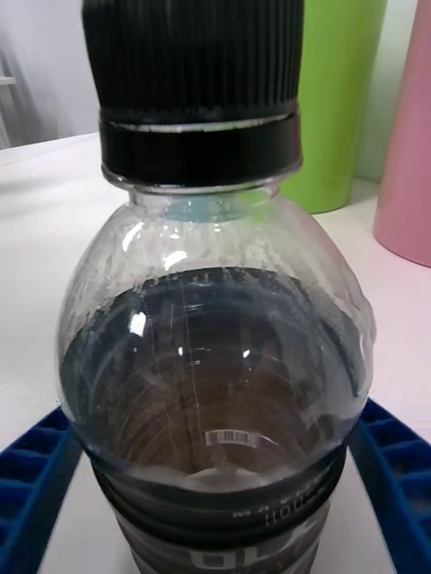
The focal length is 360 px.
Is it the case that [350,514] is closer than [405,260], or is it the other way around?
[350,514]

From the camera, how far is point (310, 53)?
0.341 meters

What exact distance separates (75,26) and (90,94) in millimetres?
181

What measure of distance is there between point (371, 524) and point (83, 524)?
0.129 m

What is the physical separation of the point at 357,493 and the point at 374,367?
0.088m

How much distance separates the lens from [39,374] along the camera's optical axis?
23.7 cm

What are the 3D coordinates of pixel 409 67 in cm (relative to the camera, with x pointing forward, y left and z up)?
(29.1, -16.4, 18.6)

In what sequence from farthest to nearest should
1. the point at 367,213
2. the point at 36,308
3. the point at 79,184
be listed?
the point at 79,184 > the point at 367,213 > the point at 36,308

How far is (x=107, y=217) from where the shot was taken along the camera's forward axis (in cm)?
45.9

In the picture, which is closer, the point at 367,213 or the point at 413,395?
the point at 413,395

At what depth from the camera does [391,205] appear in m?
0.339

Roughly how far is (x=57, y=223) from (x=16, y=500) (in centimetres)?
41.7

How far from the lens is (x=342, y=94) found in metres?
0.366

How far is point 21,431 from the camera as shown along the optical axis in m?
0.200

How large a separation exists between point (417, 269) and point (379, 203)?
86 millimetres

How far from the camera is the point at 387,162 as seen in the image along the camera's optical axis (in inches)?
13.44

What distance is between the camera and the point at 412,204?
12.43 inches

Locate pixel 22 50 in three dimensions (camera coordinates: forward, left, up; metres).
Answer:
(1.446, 0.783, 0.993)

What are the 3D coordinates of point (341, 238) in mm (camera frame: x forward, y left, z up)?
(382, -141, 56)

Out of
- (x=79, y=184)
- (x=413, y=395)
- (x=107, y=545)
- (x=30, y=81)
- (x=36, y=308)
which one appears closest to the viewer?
(x=107, y=545)

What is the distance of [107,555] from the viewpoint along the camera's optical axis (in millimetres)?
149

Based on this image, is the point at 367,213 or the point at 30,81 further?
the point at 30,81

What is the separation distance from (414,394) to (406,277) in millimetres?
137
